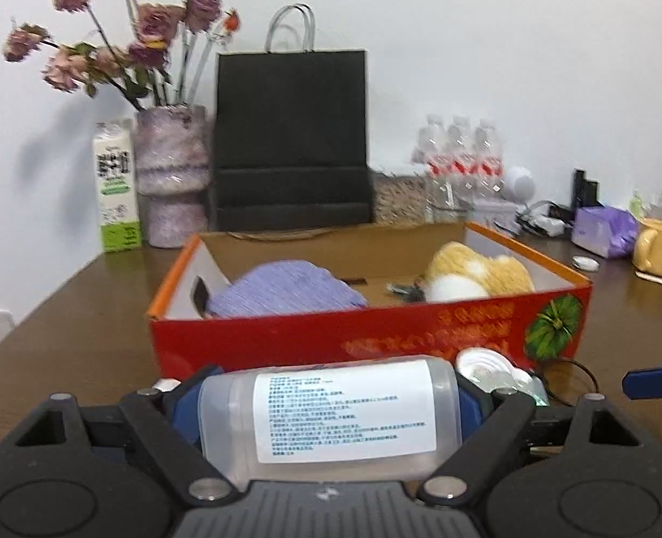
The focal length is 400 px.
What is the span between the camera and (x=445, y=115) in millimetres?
773

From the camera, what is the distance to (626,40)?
759 mm

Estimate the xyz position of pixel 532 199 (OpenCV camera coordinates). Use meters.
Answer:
(0.478, -0.166, 0.861)

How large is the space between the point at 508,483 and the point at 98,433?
0.093m

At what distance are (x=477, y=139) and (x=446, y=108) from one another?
9.2cm

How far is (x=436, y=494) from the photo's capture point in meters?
0.058

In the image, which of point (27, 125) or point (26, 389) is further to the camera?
point (27, 125)

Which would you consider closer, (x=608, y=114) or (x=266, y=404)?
(x=266, y=404)

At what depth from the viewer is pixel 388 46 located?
0.715 metres

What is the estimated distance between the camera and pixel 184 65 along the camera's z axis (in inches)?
21.70

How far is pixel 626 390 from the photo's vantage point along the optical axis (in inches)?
7.63

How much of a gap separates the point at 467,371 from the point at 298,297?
17.8 cm

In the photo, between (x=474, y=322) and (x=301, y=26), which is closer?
(x=474, y=322)

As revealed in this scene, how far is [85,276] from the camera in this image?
0.527m

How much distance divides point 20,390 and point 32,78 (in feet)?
2.387

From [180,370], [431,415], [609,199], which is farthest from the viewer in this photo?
[609,199]

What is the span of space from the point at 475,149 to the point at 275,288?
602 millimetres

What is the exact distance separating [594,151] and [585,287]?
31.83 inches

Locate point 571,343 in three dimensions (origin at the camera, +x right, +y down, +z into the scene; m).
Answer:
(0.203, 0.063, 0.294)

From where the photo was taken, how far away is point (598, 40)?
75.4cm

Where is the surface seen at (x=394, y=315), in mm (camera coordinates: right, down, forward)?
(39, 29, 247)

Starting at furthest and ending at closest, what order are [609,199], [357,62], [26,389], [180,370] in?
[609,199]
[357,62]
[26,389]
[180,370]

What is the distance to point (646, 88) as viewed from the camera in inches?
31.89
